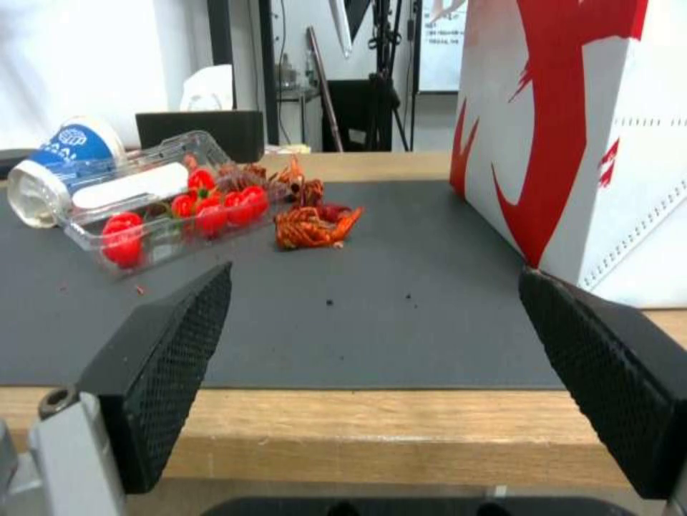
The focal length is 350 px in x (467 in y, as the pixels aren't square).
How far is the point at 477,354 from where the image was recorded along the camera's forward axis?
8.37 inches

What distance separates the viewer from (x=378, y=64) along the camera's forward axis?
79.04 inches

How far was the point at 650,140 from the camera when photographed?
21.0 centimetres

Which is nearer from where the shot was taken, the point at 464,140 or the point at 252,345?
the point at 252,345

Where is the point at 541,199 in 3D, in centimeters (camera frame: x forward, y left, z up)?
(27.8, -16.0, 3.6)

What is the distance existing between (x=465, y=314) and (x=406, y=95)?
249.2 centimetres

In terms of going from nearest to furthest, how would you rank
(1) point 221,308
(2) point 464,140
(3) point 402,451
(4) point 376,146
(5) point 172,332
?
(5) point 172,332
(1) point 221,308
(3) point 402,451
(2) point 464,140
(4) point 376,146

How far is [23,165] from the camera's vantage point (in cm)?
37.9

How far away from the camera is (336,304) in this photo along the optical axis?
0.260 metres

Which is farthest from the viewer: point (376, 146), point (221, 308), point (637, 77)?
point (376, 146)

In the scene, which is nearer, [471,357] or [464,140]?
[471,357]

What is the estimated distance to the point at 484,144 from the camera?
0.374m

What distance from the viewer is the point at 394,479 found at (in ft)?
0.547

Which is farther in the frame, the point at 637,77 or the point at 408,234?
the point at 408,234

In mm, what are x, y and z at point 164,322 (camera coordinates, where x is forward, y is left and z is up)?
(87, 46, -12)

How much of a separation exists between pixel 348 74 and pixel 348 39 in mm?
1510

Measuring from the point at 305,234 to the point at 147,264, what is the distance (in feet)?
0.484

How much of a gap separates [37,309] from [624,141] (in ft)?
1.392

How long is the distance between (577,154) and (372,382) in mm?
186

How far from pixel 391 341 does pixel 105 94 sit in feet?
2.567

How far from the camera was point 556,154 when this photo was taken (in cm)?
25.7

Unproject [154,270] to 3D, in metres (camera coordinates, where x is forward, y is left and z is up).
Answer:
(0.315, 0.176, -0.009)

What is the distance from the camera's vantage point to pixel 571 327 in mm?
96
